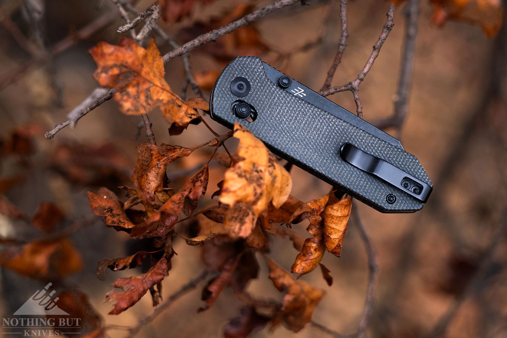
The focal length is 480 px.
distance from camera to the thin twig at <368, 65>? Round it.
22cm
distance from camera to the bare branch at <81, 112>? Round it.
20cm
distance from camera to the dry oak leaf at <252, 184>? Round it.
19cm
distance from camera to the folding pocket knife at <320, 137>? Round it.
23cm
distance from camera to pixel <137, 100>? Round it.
20cm
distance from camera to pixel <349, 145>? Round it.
23cm
